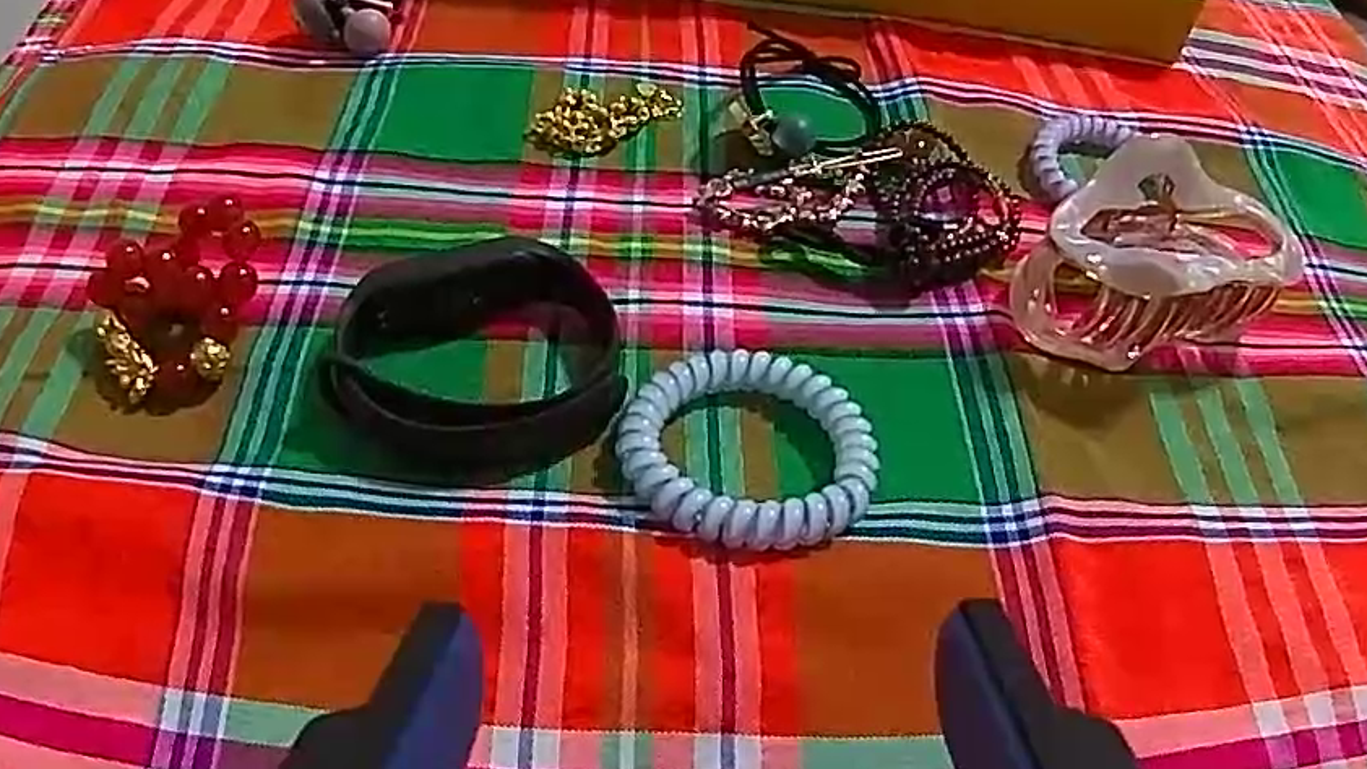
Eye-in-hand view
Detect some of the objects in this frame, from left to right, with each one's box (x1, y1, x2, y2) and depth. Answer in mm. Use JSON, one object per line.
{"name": "red beaded bracelet", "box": [89, 195, 261, 409], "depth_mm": 209}
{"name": "black wristband", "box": [318, 235, 627, 480], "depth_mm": 221}
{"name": "gold chain bracelet", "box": [528, 81, 682, 157], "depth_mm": 279}
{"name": "light blue coil hair tie", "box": [612, 349, 878, 552], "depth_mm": 196}
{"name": "black beaded hair tie", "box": [732, 26, 883, 161], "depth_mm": 276}
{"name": "pink hair claw clip", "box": [1010, 135, 1302, 372], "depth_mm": 218}
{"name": "light blue coil hair tie", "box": [1024, 114, 1140, 206], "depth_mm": 286}

